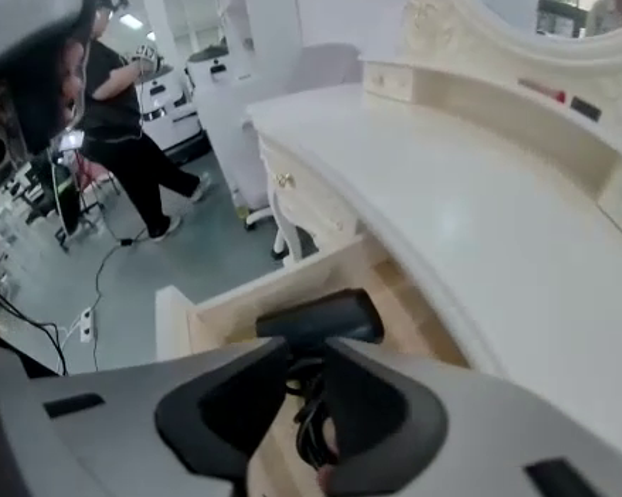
Operator: I'd like the distance from the camera to the spot at pixel (364, 106). In m, please.
Robot: 0.402m.
Operator: what depth is the open wooden drawer at pixel (213, 312) at
In m, please.
Robot: 0.200m.
Operator: Give the pixel coordinates of the black hair dryer.
Robot: (320, 317)
